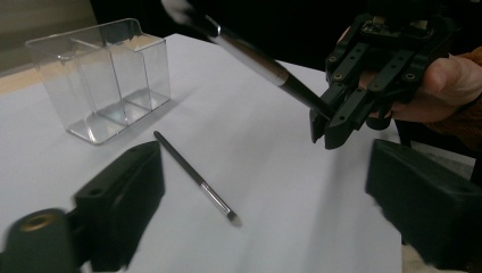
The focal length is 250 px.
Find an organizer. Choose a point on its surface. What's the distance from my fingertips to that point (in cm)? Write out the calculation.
Where the fingertips would meet: pixel (262, 153), depth ≈ 11.4 cm
Organizer: pixel (101, 63), depth ≈ 23.7 cm
Forward = object depth − fingertip depth = 23.7 − 11.4 = 12.3 cm
Right of the fingertips ≈ -14.5 cm
Down from the fingertips ≈ -7.9 cm
Distance = √(forward² + right² + down²) = √(12.3² + (-14.5)² + (-7.9)²) = 20.6 cm
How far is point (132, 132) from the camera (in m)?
0.296
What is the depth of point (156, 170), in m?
0.086
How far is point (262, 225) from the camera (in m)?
0.216
